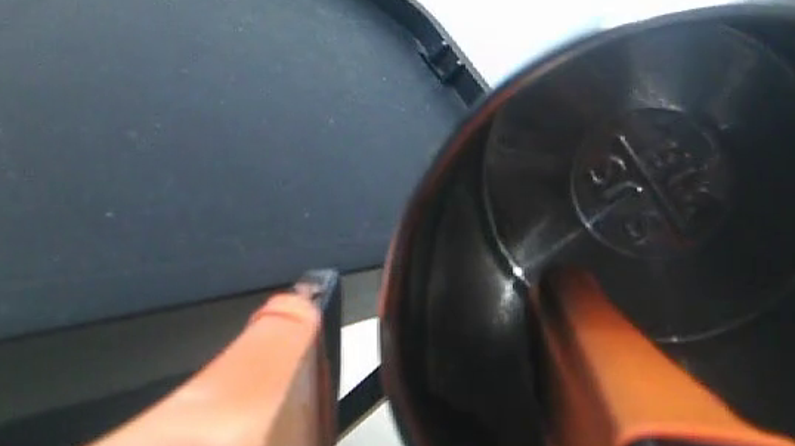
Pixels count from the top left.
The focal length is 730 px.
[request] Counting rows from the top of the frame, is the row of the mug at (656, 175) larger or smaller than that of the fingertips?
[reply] Smaller.
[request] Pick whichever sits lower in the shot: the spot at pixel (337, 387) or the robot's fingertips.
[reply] The spot at pixel (337, 387).
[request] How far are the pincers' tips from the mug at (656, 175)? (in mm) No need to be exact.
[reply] 46mm.
